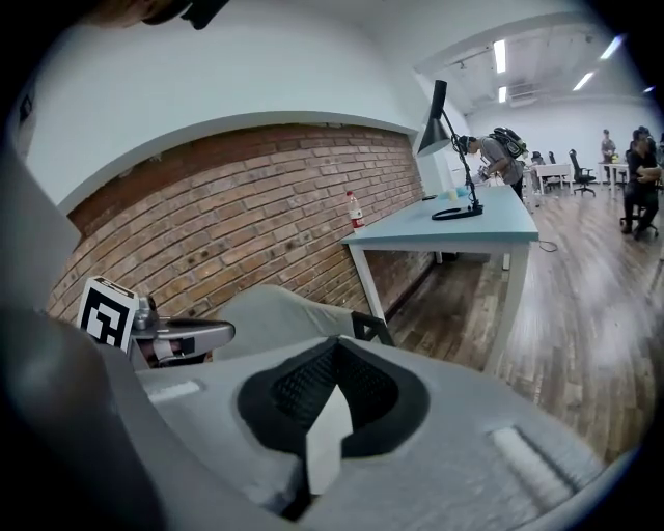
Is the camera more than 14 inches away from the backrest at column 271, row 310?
yes
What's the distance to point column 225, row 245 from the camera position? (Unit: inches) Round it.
roughly 22 inches
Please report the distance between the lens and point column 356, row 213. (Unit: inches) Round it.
roughly 30 inches
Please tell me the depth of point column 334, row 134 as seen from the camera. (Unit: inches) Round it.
roughly 31 inches
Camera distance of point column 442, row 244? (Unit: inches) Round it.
roughly 17 inches
